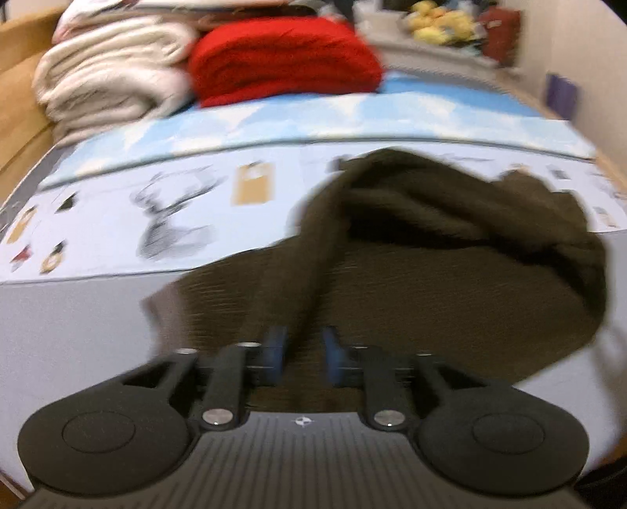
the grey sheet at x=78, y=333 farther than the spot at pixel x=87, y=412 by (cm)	25.3
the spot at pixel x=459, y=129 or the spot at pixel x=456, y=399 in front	spot at pixel x=456, y=399
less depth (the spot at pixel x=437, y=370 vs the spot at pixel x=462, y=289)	spot at pixel x=437, y=370
